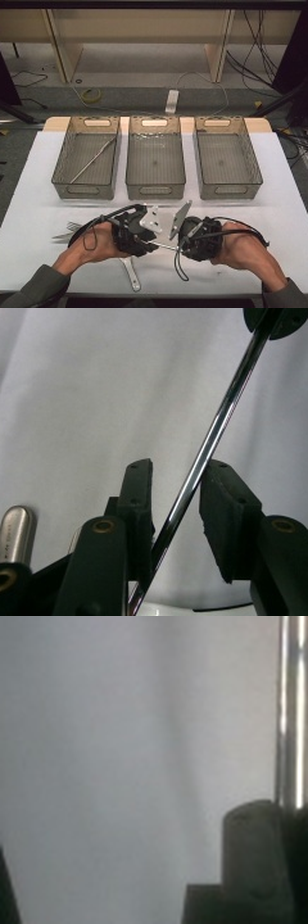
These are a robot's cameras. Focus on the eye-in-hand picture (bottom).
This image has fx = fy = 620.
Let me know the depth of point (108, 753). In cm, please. Approximately 17.0 centimetres
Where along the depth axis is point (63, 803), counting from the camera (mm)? Approximately 171 millimetres
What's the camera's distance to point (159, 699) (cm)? Approximately 16.9 centimetres
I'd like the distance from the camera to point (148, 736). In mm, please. Approximately 169 millimetres
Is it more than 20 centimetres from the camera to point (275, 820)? No
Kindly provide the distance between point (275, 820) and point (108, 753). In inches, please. Approximately 3.4 inches
